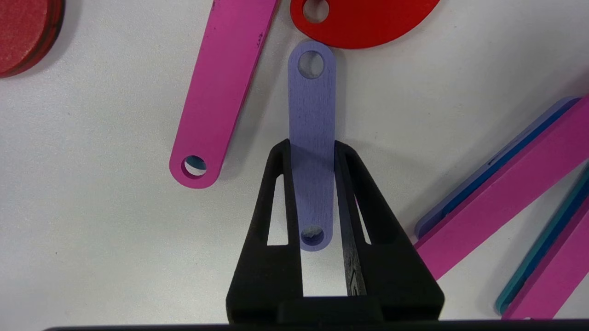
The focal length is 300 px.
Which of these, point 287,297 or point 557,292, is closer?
point 287,297

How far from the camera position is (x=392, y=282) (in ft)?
0.218

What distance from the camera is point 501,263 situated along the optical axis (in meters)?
0.145

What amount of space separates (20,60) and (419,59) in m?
0.147

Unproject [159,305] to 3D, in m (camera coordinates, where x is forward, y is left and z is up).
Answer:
(0.148, 0.066, -0.072)

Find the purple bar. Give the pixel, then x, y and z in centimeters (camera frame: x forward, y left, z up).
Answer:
(312, 115), at (11.2, -0.8, 1.8)

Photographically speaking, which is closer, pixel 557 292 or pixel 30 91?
pixel 30 91

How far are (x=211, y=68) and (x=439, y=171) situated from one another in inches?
4.05

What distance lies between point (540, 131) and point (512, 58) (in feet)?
0.104

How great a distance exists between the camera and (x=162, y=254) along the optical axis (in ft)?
0.458

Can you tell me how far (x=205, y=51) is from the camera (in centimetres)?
10.2

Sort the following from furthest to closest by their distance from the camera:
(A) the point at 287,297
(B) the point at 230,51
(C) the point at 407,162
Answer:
(C) the point at 407,162 → (B) the point at 230,51 → (A) the point at 287,297

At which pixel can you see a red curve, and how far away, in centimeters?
(363, 23), 10.5 centimeters

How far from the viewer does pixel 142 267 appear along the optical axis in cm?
14.2

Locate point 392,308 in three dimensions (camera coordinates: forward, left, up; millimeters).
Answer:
(62, -21, -31)

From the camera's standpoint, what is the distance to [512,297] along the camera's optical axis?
0.147 meters

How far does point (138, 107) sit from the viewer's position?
118 millimetres

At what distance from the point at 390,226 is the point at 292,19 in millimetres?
77

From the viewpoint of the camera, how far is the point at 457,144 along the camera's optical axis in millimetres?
126
